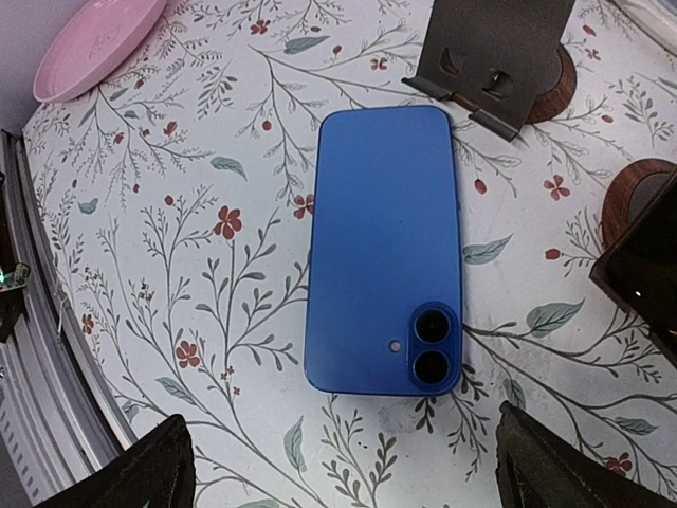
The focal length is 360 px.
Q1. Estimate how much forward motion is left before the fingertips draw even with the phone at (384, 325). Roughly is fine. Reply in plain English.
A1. For the fingertips to be even with the phone at (384, 325), the arm must advance 7 centimetres.

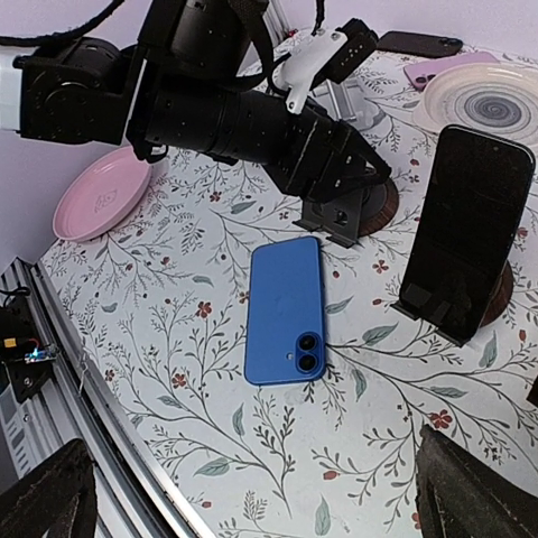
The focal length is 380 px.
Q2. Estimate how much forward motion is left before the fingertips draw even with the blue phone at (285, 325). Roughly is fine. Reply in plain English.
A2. For the fingertips to be even with the blue phone at (285, 325), the arm must advance 22 centimetres.

